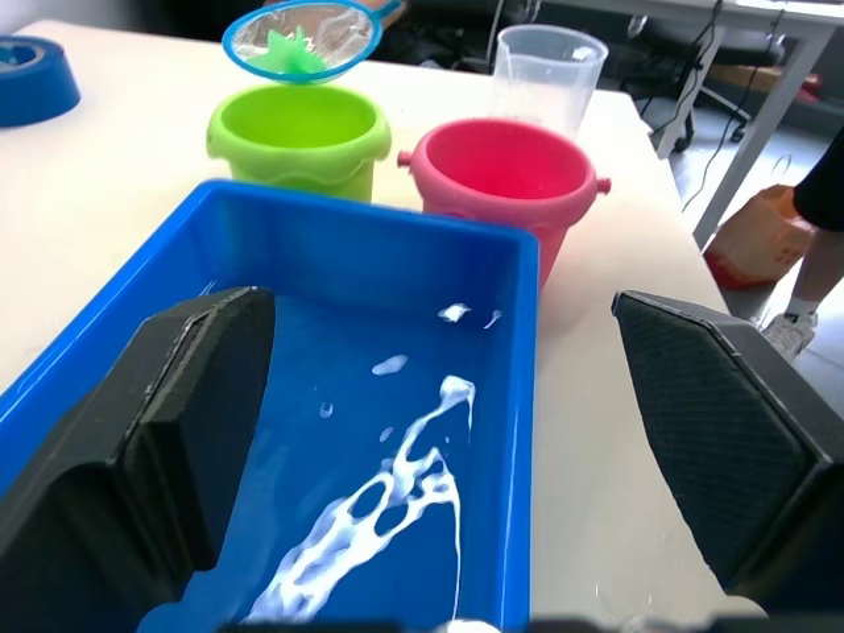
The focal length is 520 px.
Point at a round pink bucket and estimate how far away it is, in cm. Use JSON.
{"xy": [488, 170], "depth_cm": 38.1}
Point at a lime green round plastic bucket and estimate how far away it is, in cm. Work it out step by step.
Position in the image: (332, 154)
Edges: (212, 120), (388, 151)
Apparent size = √((388 − 212)² + (151 − 120)²) = 179 px
Real size ≈ 11.5 cm
Depth = focal length × real size / apparent size = 520 × 11.5 / 179 = 33.4 cm
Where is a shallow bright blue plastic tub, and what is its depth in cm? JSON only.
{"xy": [335, 290], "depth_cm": 33.4}
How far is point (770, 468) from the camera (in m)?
0.061
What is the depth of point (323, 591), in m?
0.215
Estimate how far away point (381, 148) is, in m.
0.344
